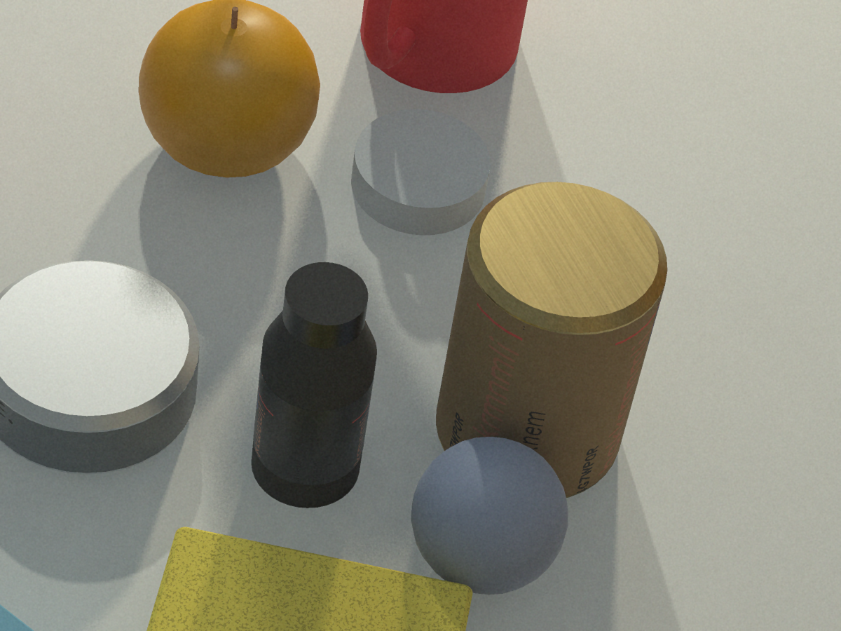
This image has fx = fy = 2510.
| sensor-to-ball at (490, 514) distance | 90.4 centimetres |
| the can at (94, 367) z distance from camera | 95.0 centimetres |
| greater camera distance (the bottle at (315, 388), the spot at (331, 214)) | The spot at (331, 214) |
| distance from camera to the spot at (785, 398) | 102.4 centimetres |
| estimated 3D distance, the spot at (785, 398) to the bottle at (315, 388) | 22.1 centimetres |
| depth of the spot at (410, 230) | 105.8 centimetres |
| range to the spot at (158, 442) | 96.0 centimetres |
